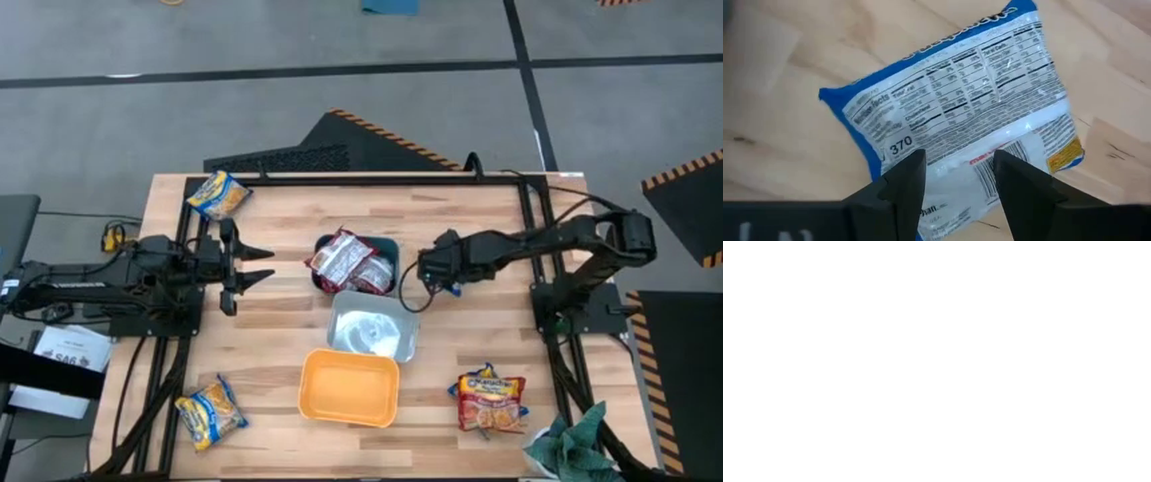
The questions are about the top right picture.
[request] what depth is the blue-white noodle packet located at column 957, row 100 at
[inches] Say it as you would aloud.
[reply] five inches
[request] Alignment to the blue-white noodle packet located at column 957, row 100, two components please: lateral and vertical. [inches] Say it as you would aloud.
[reply] left zero inches, then up one inch
